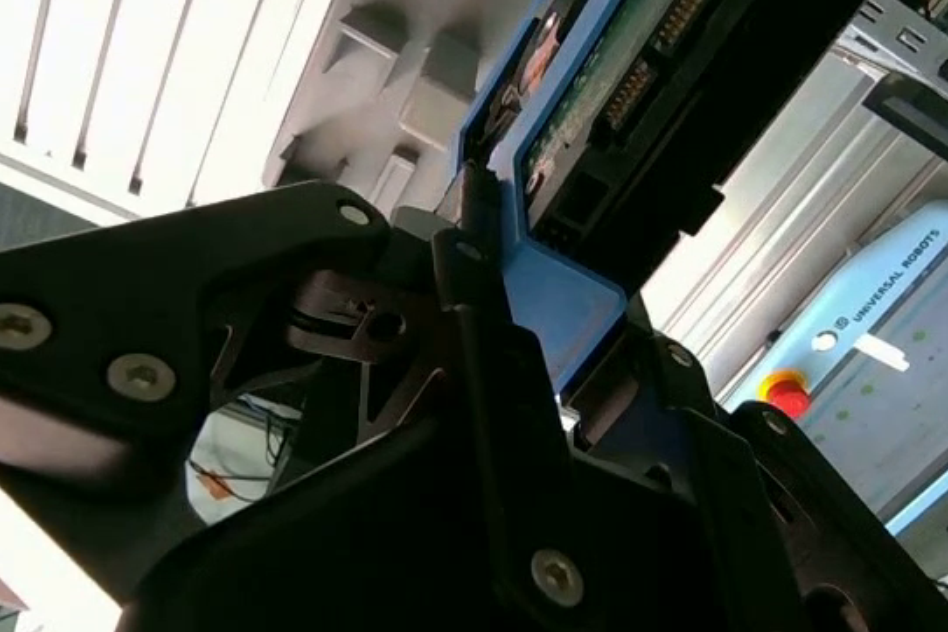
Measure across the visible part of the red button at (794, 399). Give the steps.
Physical size ≈ 3.0 cm
Edge pixels: (772, 385), (807, 408)
Size in the image = √((807 - 772)² + (408 - 385)²) = 42 px
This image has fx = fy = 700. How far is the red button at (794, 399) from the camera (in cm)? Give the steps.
Distance from the camera = focal length · physical size / size in the image = 700 · 3.0 / 42 = 50.0 cm
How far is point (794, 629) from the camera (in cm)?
7.6
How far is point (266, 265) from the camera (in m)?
0.10
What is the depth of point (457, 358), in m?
0.09
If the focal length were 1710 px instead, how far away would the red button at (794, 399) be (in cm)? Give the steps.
Distance from the camera = focal length · physical size / size in the image = 1710 · 3.0 / 42 = 122.1 cm
